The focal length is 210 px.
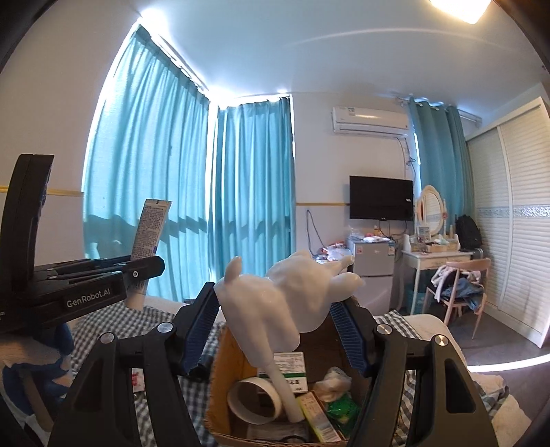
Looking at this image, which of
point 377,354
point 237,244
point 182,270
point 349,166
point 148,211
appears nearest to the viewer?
point 377,354

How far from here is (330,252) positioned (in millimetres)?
1822

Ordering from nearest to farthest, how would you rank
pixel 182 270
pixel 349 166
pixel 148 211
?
pixel 148 211 → pixel 182 270 → pixel 349 166

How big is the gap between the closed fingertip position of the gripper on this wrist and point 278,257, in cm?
214.6

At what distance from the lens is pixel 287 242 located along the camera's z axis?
7.339 feet

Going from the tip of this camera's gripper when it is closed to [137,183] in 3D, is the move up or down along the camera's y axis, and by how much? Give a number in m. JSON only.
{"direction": "up", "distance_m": 0.339}

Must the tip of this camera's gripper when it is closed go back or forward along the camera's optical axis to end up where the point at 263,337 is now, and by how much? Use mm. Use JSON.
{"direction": "back", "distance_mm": 43}

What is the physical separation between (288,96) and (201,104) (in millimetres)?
1003

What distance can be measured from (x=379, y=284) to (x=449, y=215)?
4.066 ft

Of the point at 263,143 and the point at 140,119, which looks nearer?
the point at 140,119

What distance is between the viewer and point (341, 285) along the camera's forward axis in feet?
0.307

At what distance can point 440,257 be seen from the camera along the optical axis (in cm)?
149.9

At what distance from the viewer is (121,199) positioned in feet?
3.332

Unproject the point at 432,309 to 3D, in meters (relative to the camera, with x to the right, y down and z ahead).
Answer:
(1.442, 0.710, 1.430)

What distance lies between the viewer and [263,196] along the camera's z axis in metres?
2.259

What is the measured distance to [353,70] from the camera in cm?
154.2

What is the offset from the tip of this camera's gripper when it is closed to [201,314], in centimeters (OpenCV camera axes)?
(-3.3, 0.0, -4.5)

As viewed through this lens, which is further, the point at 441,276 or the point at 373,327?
the point at 441,276

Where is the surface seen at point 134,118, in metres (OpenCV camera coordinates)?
(-0.899, -0.724, 1.010)

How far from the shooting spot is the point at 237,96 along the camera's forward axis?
217.7cm

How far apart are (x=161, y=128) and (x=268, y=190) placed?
4.195 feet

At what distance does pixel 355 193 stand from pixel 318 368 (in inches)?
73.50

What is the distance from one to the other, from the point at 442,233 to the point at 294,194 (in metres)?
1.717

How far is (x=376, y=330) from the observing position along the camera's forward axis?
0.071m

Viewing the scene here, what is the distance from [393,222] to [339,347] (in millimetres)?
1946

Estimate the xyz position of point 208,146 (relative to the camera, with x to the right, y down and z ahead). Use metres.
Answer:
(-0.738, -0.948, 2.198)

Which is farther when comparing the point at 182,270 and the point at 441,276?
the point at 182,270
